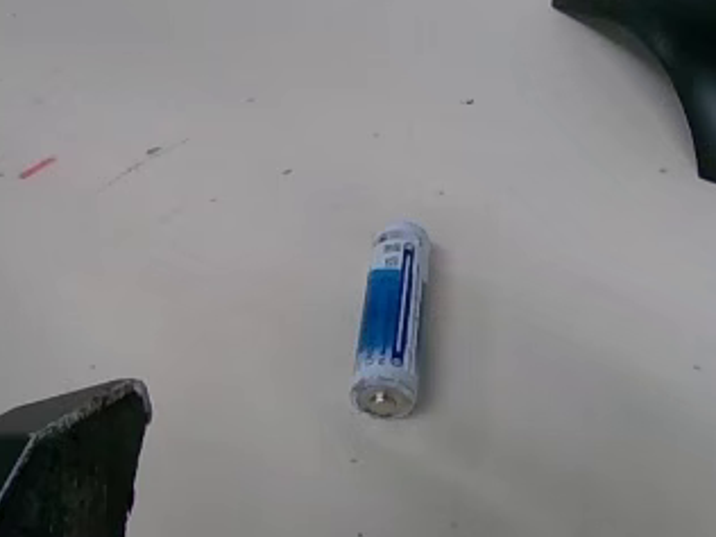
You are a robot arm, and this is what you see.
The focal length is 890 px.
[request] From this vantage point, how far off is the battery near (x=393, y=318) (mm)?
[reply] It's about 187 mm away.
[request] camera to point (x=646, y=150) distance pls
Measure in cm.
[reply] Point (x=646, y=150) sits about 24.6 cm away.
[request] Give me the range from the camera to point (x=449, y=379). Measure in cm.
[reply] Roughly 19.0 cm.
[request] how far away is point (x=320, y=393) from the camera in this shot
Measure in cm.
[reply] 18.8 cm.
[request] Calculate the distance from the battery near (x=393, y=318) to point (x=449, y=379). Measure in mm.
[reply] My estimate is 18 mm.
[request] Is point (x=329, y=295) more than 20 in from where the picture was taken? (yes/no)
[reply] No
